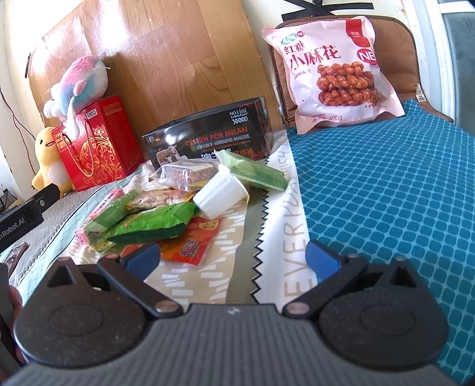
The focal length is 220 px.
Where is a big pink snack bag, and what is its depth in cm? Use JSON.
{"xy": [332, 71], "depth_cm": 29.7}
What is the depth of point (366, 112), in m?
0.296
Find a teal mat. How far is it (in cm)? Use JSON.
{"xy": [401, 193], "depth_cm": 15.3}
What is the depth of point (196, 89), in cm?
45.0
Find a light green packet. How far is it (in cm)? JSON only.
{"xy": [255, 174], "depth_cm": 20.5}
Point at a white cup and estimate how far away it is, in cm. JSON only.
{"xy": [221, 194], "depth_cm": 20.7}
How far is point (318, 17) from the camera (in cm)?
31.9
